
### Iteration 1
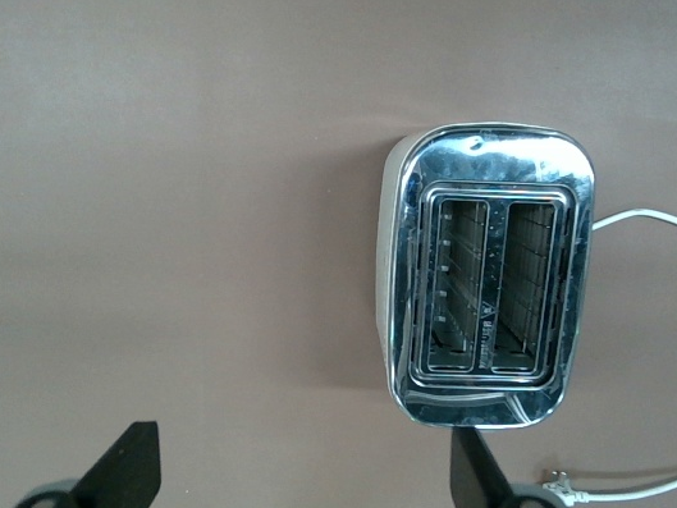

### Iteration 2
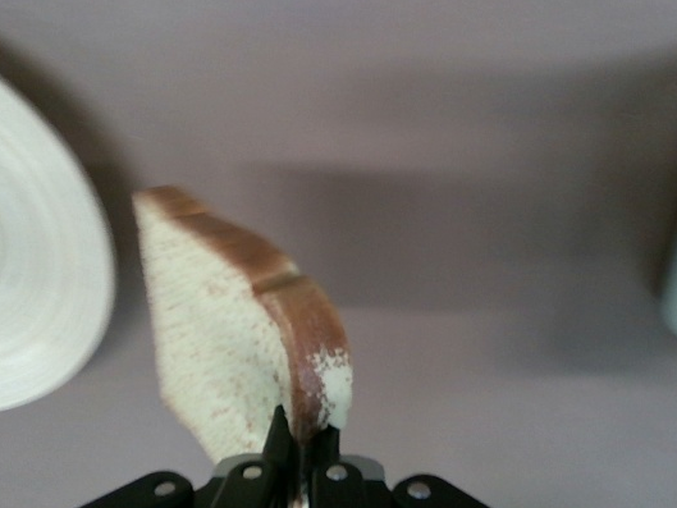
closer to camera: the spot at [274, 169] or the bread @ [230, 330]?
It's the bread @ [230, 330].
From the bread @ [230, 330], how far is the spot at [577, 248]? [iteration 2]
My estimate is 12.8 inches.
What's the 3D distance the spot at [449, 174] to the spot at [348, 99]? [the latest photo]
Estimated: 3.6 inches.
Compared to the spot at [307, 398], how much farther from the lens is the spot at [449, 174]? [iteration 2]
The spot at [449, 174] is 9.0 inches farther back.
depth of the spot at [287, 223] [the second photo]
Estimated at 14.6 inches.
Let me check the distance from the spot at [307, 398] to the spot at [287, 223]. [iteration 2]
Close to 9.9 inches.
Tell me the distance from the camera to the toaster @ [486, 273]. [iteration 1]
Around 15.3 inches.
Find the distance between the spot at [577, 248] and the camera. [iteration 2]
Around 15.4 inches.
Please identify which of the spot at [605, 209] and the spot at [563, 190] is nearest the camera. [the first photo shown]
The spot at [563, 190] is nearer the lens.
